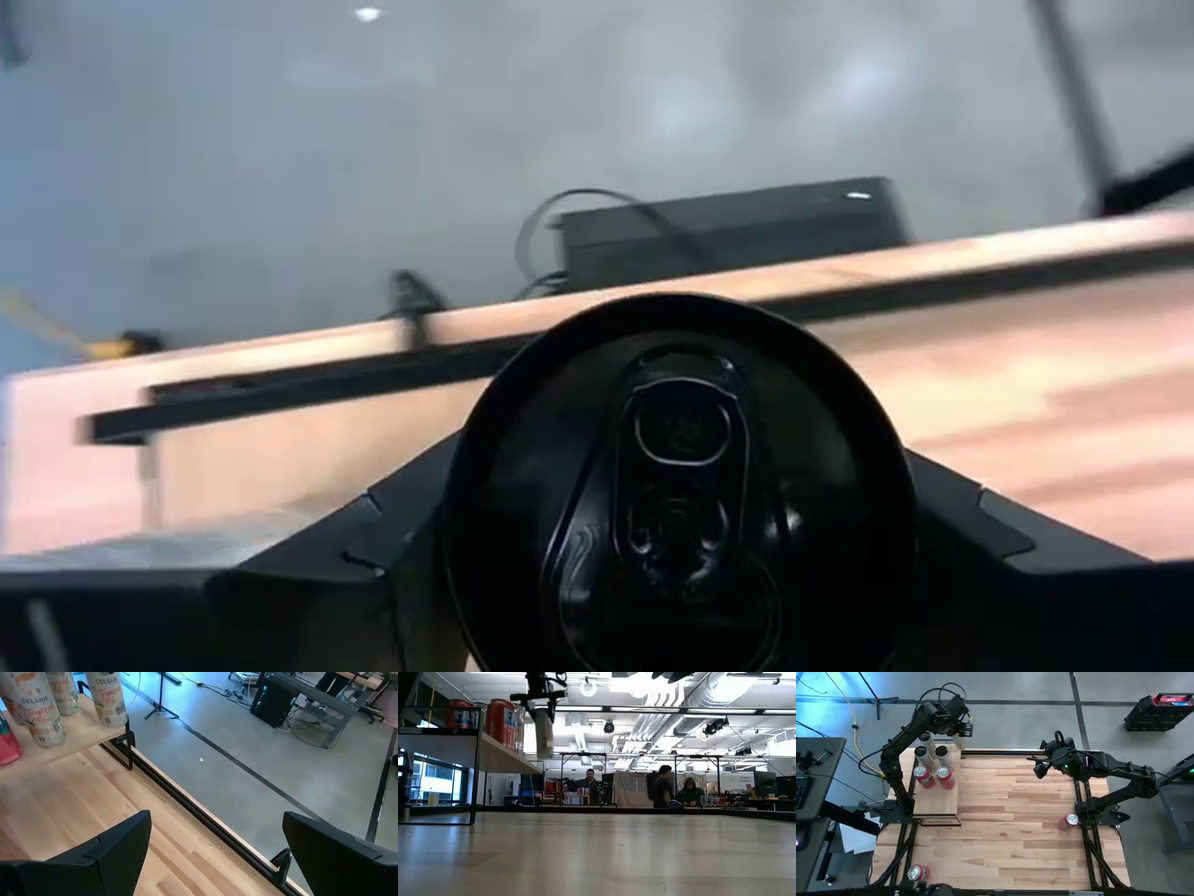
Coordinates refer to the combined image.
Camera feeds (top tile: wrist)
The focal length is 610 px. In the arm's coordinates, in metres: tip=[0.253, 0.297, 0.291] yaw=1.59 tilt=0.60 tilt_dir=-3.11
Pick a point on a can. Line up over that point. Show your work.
Can: at (681, 496)
Spot straight below the gripper: (657, 447)
Offset right in the image ≈ 0.000 m
Offset up in the image ≈ -0.010 m
Image right, in the arm's axes = (cos(yaw), sin(yaw)) = (cos(1.59), sin(1.59)) = (-0.019, 1.000)
Image up, in the arm's axes = (-sin(yaw), cos(yaw)) = (-1.000, -0.019)
Move = offset right · image right + offset up · image up = 0.000 · (-0.019, 1.000) + (-0.010) · (-1.000, -0.019) = (0.010, 0.000) m
New position = tip + move = (0.253, 0.297) + (0.010, 0.000) = (0.263, 0.297) m
Distance to move = √(0.010² + 0.000²) = 0.010 m
Already lined up (within 0.02 m)? 0.010 < 0.02, so yes
